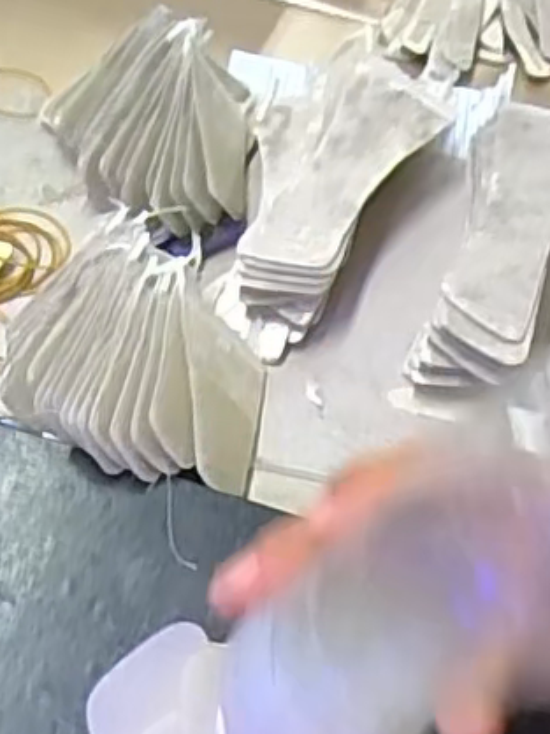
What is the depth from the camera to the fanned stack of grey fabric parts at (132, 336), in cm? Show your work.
Edges: (148, 212), (148, 482)
Physical size across the line of sight ≈ 11.7 cm
Size in pixels = 482 - 212 = 270 px
Focal length ≈ 1020 px
Distance from the camera = focal length · physical size / size in pixels = 1020 · 11.7 / 270 = 44.2 cm
